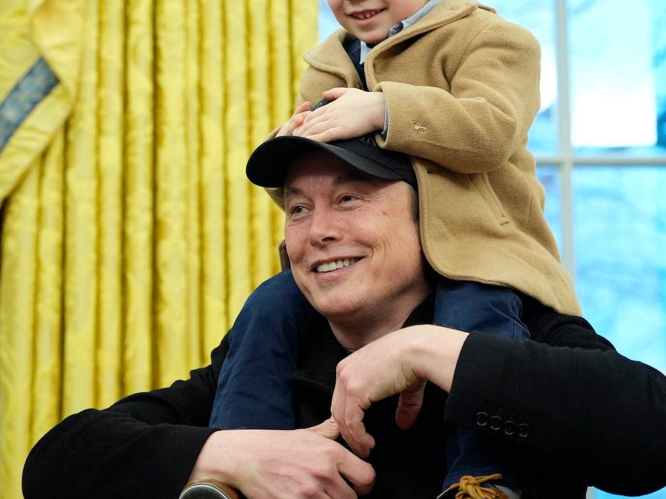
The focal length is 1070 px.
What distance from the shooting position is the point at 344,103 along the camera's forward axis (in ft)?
4.77

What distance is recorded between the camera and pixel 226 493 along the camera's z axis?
1338mm

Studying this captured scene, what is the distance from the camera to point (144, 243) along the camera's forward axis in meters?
2.69

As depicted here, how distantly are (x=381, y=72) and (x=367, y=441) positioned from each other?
568mm

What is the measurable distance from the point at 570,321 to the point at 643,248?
6.02ft

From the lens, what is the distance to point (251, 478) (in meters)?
1.35

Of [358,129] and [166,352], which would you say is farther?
[166,352]

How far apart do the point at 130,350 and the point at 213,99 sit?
683 mm

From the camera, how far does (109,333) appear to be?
8.65ft

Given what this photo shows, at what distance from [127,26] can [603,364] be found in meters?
1.88

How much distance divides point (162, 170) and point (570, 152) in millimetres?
1255

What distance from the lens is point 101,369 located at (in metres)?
2.63

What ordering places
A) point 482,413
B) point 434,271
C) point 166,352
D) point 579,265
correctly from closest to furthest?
point 482,413
point 434,271
point 166,352
point 579,265

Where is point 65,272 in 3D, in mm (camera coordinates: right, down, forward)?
(-670, 59, 2679)

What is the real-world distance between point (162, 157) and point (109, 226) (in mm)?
223

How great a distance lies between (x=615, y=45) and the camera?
336cm

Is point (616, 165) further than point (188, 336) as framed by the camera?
Yes

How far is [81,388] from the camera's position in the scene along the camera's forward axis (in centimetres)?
260

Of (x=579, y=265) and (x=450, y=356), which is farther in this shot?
(x=579, y=265)

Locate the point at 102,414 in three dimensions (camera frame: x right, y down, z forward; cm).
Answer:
(-34, 24, 155)

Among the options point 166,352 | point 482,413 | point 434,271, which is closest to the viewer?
point 482,413

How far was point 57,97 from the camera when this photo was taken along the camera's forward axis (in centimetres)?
268

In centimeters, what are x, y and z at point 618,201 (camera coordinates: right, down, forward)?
(87, -14, 327)
